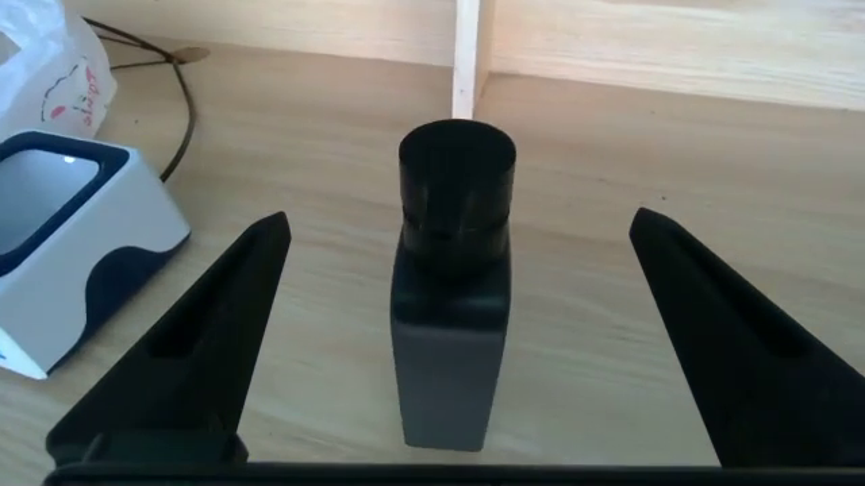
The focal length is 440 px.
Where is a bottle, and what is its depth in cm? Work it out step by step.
Position in the image: (454, 336)
Opposite edges: (392, 281), (510, 288)
Size in pixels = sqrt((510 - 392)^2 + (288 - 281)^2) = 118 px
True size: about 3.3 cm
Distance = focal length * true size / size in pixels = 440 * 3.3 / 118 = 12.3 cm
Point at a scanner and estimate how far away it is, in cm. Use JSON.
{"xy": [56, 257], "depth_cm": 20.8}
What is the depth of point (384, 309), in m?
0.253
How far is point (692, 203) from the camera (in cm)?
30.5
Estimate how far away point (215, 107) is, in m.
0.422
